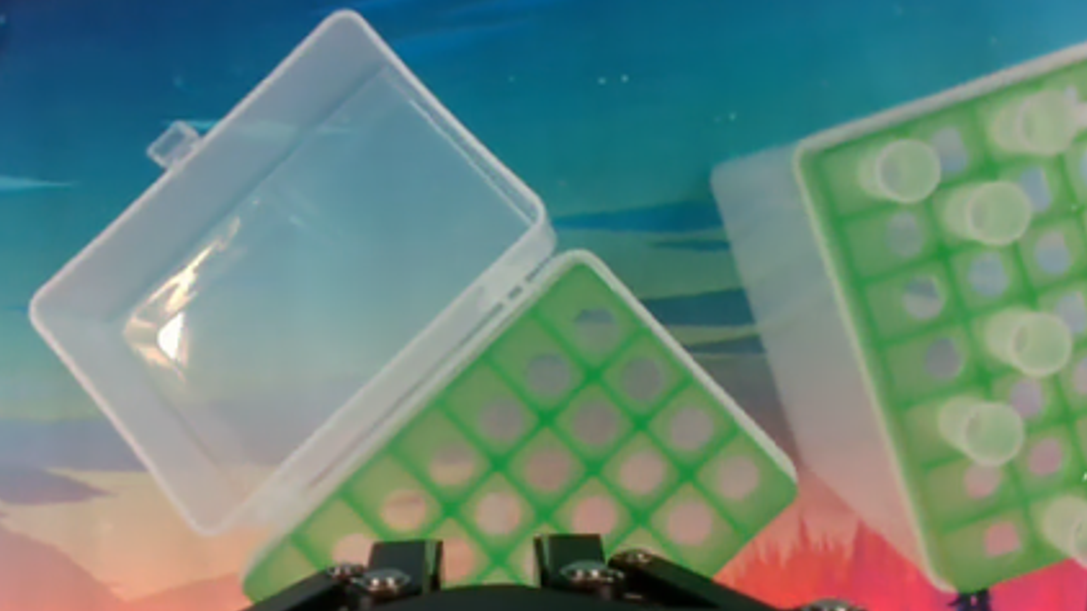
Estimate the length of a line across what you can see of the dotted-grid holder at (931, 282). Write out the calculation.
Real span ~ 10.7 cm
Edges: (958, 104), (1080, 498)
Span in the image = sqrt((1080 - 958)**2 + (498 - 104)**2) = 412 px
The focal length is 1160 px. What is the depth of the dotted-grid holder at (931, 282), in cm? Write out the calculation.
Depth = focal length * real span / span in the image = 1160 * 10.7 / 412 = 30.1 cm
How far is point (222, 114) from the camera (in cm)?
42.4
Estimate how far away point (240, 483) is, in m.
0.430
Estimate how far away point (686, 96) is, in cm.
43.0
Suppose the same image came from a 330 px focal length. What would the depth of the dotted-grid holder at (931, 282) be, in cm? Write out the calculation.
Depth = focal length * real span / span in the image = 330 * 10.7 / 412 = 8.6 cm
